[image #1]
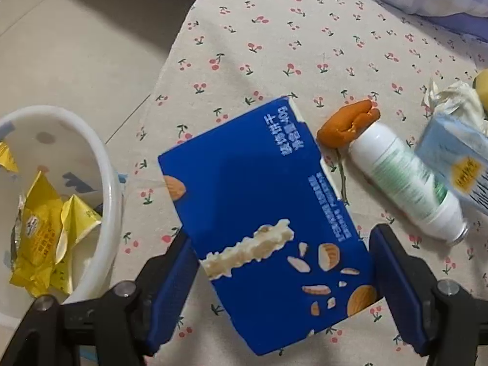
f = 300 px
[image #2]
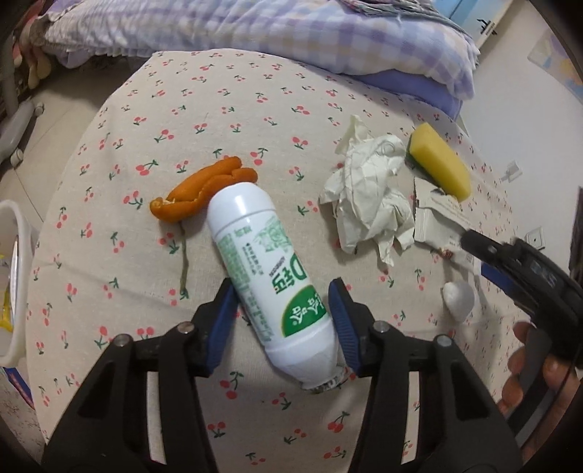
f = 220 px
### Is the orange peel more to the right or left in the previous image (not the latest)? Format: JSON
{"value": "right"}

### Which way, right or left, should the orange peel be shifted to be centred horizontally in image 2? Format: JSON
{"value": "right"}

